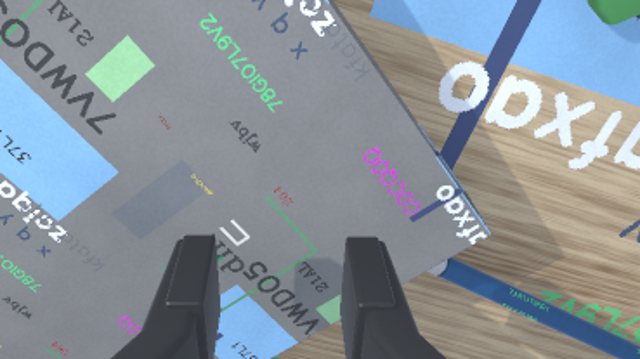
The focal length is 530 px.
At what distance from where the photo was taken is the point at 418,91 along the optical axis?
0.157 meters

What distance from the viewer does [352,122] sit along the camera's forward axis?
134 mm

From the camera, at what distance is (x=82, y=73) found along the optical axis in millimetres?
124

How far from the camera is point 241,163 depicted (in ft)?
0.450

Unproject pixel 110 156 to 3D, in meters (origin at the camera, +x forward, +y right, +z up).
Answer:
(0.134, -0.054, 0.006)

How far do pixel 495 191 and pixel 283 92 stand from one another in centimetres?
8.2

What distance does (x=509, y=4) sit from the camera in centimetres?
14.8

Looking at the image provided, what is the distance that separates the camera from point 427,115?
16.1cm

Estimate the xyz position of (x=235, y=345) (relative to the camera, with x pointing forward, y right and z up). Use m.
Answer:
(0.167, -0.027, -0.054)

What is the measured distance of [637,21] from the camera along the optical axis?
0.152 metres

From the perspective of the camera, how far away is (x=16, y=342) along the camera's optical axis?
16.2 cm
